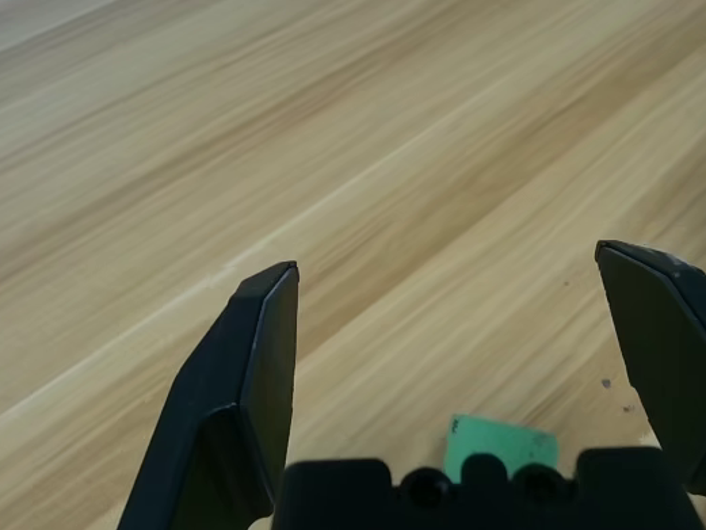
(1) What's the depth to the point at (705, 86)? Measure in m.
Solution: 0.374 m
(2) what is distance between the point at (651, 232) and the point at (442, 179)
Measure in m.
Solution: 0.130 m
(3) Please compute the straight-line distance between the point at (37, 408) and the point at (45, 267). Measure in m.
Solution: 0.098 m
